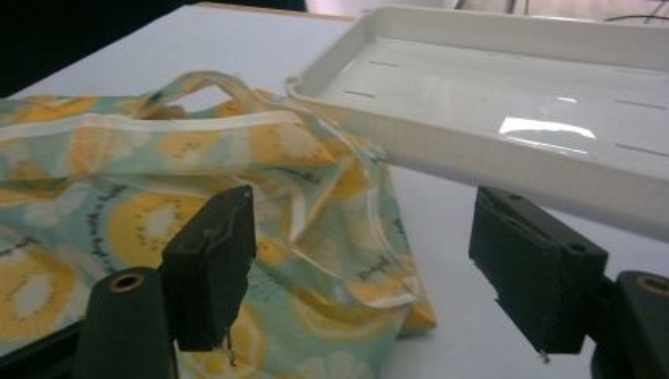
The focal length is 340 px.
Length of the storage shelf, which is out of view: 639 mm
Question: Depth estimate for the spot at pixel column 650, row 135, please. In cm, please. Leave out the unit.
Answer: 26.6

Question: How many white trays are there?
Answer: There is one white tray.

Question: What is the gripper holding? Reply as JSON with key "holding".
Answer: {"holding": null}

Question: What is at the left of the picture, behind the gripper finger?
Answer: A fruit-patterned fabric bag

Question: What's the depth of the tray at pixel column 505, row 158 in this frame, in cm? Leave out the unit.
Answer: 23.0

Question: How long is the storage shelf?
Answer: 639 mm

